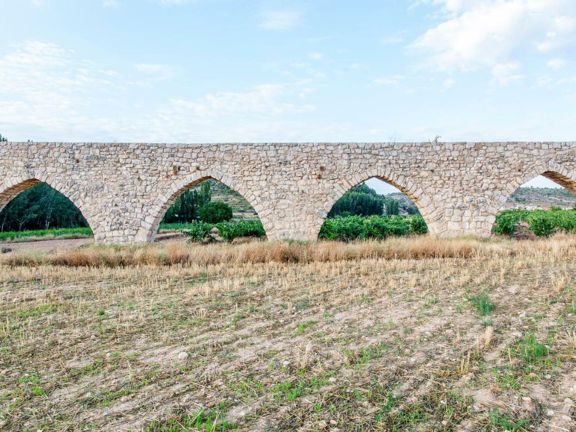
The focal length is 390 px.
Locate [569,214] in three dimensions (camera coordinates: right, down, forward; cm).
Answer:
(1314, -5, 1785)

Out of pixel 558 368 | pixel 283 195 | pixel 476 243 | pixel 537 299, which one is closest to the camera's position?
pixel 558 368

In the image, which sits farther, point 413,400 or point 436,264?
point 436,264

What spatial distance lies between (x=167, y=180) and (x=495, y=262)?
8440 mm

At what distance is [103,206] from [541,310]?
10.6m

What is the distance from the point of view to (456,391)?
9.11 ft

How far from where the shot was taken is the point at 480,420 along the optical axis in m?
2.46

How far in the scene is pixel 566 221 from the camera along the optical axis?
15904 mm

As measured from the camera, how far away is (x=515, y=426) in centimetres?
236

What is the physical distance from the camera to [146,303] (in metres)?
5.41

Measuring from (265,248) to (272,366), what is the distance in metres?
5.77

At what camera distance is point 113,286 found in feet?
21.6

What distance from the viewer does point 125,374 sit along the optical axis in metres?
3.27

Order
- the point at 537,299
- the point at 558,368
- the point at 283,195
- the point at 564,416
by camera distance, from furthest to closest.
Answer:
the point at 283,195, the point at 537,299, the point at 558,368, the point at 564,416

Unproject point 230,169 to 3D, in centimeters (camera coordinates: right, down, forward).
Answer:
(-162, -132, 1098)

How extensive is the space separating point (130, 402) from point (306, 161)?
347 inches

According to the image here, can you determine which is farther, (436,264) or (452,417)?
(436,264)

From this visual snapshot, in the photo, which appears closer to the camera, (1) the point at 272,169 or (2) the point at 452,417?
(2) the point at 452,417

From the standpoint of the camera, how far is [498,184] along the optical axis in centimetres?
1106

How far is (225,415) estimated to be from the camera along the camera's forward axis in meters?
2.62

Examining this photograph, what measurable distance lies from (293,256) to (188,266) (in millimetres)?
2348

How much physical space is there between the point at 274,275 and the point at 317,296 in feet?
5.85

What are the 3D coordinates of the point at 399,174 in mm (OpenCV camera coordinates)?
(3207, -1190, 11023)
